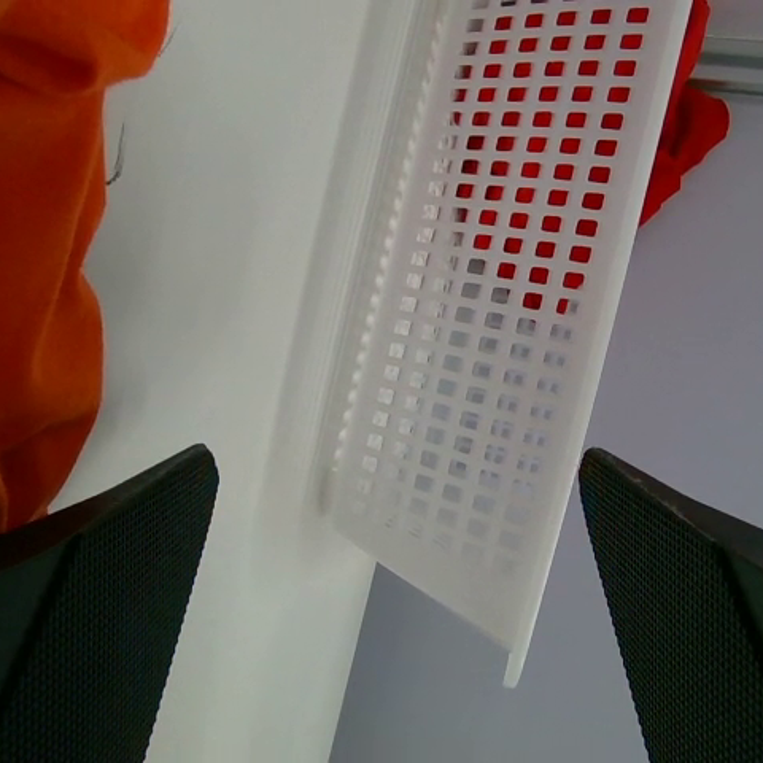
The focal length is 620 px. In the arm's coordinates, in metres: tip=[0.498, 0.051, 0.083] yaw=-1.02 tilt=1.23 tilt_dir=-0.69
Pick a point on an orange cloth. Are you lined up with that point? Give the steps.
Orange cloth: pixel (0, 80)
Going straight down, the gripper lands at: (167, 399)
Gap right in the picture ≈ -0.028 m
Gap up in the picture ≈ 0.083 m
Picture right, in the arm's axes = (cos(yaw), sin(yaw)) = (cos(-1.02), sin(-1.02)) = (0.523, -0.852)
Picture up, in the arm's axes = (-sin(yaw), cos(yaw)) = (0.852, 0.523)
Move = gap right × picture right + gap up × picture up = -0.028 × (0.523, -0.852) + 0.083 × (0.852, 0.523) = (0.056, 0.067) m
New position = tip + move = (0.498, 0.051) + (0.056, 0.067) = (0.554, 0.118) m
Length of the move = √(0.056² + 0.067²) = 0.087 m
Lined up (within 0.02 m)? 0.087 ≥ 0.02, so no
